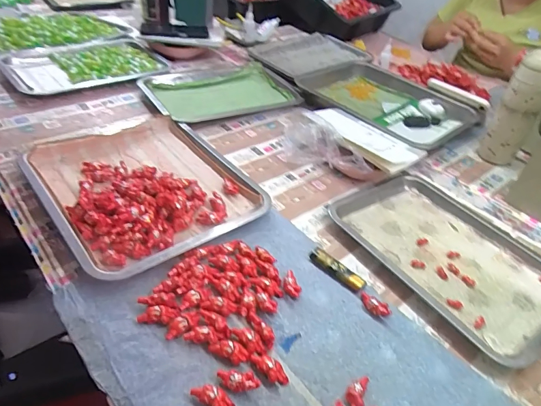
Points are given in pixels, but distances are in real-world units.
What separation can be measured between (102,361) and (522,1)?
4.042 feet

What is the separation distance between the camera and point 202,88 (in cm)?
86.9

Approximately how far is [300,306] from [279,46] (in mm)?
840

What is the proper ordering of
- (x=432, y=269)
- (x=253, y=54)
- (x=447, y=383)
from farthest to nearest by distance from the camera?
(x=253, y=54), (x=432, y=269), (x=447, y=383)

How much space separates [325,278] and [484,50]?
0.831 meters

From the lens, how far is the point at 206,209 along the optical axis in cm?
54.6

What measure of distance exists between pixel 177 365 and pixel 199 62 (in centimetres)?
77.5

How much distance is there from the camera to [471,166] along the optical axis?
72.5 cm

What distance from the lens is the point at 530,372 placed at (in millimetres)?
406

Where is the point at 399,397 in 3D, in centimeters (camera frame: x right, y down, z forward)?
(13.0, 19.6, 37.3)

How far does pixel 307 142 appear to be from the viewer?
647 millimetres

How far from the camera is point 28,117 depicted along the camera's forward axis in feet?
2.324

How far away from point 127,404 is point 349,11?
1266 mm

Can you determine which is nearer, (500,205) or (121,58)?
(500,205)

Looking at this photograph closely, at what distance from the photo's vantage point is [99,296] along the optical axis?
431 mm

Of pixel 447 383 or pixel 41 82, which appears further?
pixel 41 82

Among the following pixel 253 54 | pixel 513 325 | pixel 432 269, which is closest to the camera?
pixel 513 325

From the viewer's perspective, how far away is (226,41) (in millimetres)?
1042

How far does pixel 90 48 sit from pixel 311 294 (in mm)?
821

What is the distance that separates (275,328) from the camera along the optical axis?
1.384 feet

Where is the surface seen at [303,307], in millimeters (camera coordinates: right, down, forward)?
(39, 124, 447)

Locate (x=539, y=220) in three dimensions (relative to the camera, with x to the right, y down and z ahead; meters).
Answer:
(0.455, 0.030, 0.631)

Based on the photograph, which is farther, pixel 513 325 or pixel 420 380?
pixel 513 325
